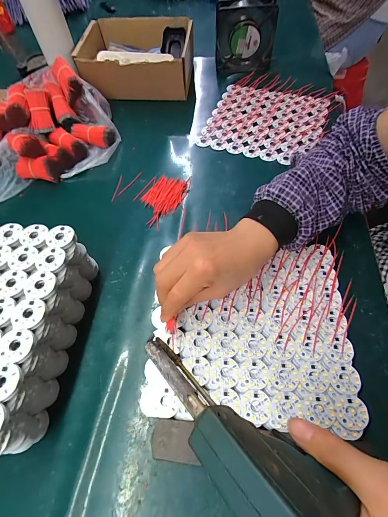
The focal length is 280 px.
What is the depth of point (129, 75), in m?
0.562
